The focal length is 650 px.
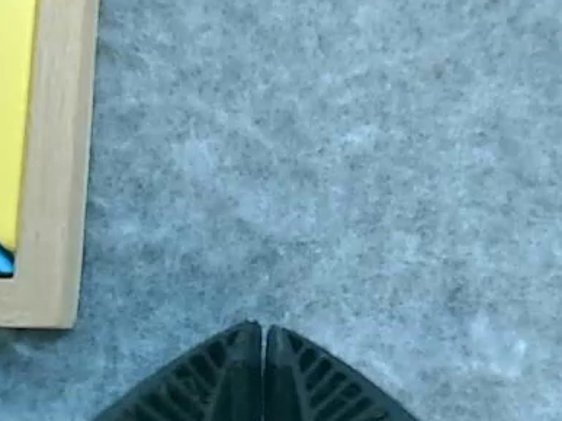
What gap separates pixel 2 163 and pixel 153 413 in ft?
0.21

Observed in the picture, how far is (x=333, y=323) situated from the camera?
0.14 metres

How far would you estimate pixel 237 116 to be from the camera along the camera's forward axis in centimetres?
14.4

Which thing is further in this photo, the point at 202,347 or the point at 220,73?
the point at 220,73

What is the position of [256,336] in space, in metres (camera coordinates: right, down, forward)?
(-0.005, 0.024, 0.123)

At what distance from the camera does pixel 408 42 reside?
0.478 ft

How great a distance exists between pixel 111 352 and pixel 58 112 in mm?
51

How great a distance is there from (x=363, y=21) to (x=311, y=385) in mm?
82

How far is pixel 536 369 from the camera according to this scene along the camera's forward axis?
0.13 meters

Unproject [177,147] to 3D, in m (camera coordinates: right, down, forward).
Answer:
(-0.022, -0.014, 0.144)

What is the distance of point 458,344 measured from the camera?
13.5 centimetres

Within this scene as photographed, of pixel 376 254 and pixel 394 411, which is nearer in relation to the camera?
pixel 394 411

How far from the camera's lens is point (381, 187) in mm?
140

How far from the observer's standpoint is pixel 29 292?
13.1cm

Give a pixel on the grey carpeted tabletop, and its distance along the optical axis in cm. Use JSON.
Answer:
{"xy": [432, 131], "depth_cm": 14.2}

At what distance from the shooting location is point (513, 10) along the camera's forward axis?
146 mm

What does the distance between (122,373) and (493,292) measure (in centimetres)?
7.9
